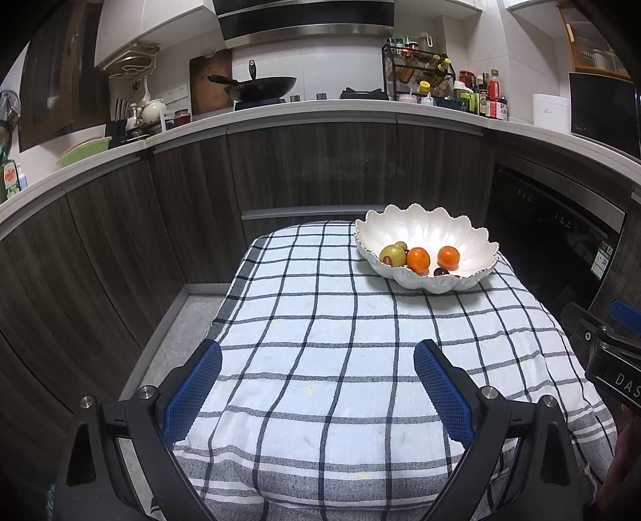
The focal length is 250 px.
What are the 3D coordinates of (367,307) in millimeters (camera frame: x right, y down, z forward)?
(77, 53, 370)

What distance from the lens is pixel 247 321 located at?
353 millimetres

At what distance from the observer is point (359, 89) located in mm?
1042

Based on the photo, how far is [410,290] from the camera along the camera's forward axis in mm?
395

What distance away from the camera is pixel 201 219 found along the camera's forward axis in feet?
3.012

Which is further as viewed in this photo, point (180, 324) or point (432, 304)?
point (180, 324)

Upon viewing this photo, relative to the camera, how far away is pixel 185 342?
0.902 meters

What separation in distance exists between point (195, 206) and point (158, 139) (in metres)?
0.330

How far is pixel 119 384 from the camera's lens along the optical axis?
22.54 inches

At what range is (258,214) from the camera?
2.966ft

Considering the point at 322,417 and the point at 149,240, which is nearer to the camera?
the point at 322,417

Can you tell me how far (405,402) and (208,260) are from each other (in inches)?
39.91

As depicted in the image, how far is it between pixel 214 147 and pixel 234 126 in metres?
0.107

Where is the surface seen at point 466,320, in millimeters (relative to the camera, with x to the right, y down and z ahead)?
(227, 72, 322)

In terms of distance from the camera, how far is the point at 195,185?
0.833 m

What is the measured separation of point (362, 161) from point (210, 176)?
558mm

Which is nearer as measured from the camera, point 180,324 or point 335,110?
point 335,110
